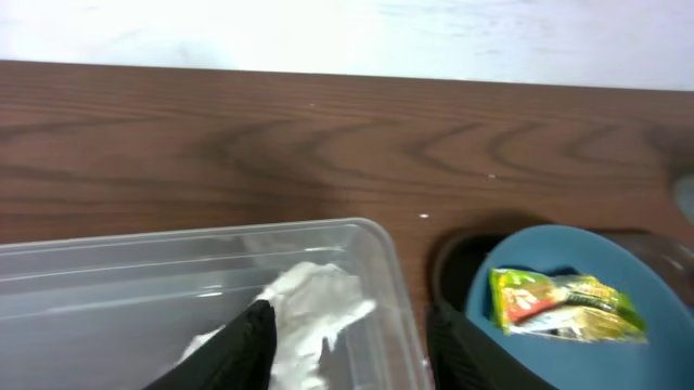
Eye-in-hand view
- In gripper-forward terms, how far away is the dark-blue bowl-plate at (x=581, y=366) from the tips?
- around 0.126 metres
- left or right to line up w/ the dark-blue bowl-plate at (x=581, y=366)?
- right
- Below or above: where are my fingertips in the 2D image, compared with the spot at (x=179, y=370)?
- above
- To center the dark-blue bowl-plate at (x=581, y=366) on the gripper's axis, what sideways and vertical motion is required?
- right by 0.192 metres, down by 0.181 metres
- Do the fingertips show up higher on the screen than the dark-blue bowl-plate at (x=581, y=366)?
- yes
